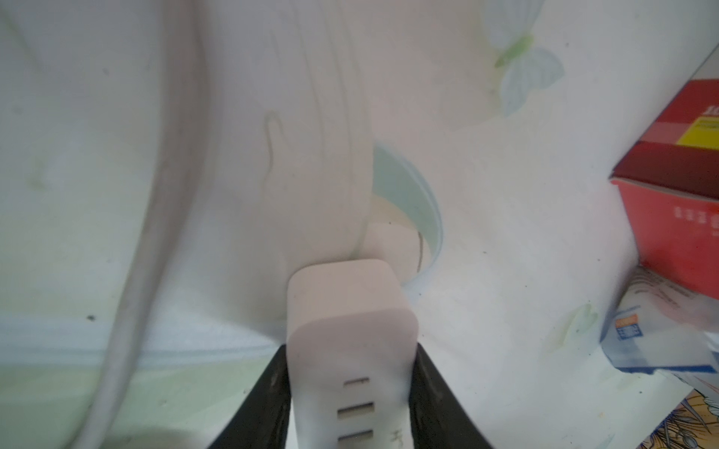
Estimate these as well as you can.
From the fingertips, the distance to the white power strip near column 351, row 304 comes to 35 mm.
